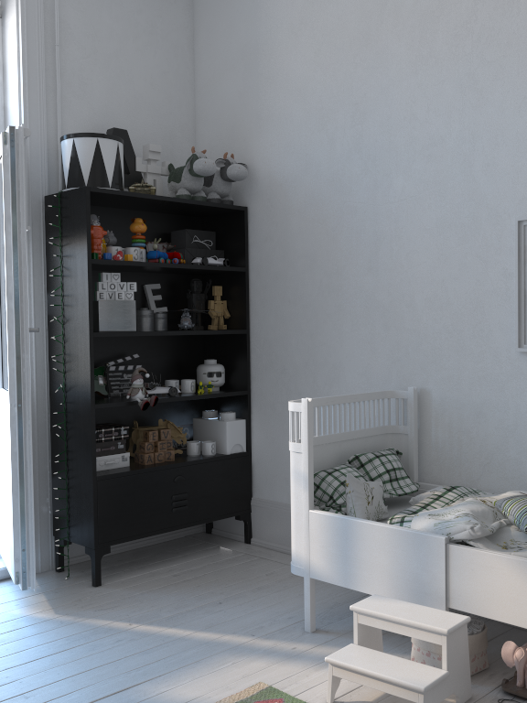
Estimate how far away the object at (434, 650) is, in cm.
258.5
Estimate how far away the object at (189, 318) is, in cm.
391.5
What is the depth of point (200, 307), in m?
4.003
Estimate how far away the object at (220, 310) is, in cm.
405.5
